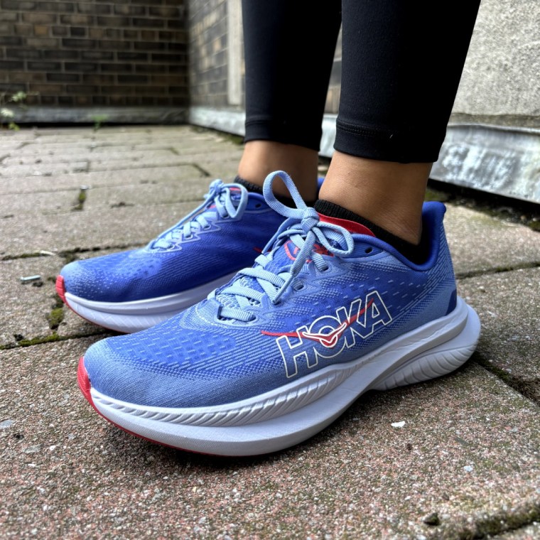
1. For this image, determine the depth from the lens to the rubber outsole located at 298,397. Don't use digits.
forty-nine centimetres
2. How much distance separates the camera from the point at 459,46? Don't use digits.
forty-nine centimetres
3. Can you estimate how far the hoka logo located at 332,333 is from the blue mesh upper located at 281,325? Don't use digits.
three centimetres
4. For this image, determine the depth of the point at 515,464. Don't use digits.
forty-five centimetres
